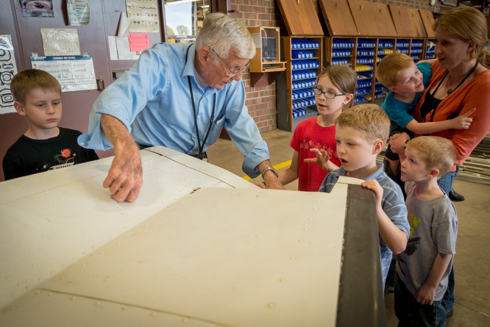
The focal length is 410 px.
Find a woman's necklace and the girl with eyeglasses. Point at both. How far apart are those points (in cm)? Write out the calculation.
Woman's necklace: pixel (463, 79), depth ≈ 145.6 cm
Girl with eyeglasses: pixel (320, 129), depth ≈ 154.3 cm
Gap across the image ≈ 52.1 cm
Depth gap = 154.3 − 145.6 = 8.7 cm
Total distance = √(gap across the image² + depth gap²) = √(52.1² + 8.7²) = 52.8 cm
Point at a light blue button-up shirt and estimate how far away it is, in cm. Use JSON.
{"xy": [172, 107], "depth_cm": 144.0}
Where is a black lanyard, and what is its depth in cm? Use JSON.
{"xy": [210, 120], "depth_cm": 152.1}
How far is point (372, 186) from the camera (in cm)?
95.2
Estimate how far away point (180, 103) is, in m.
1.454
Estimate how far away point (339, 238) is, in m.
0.800
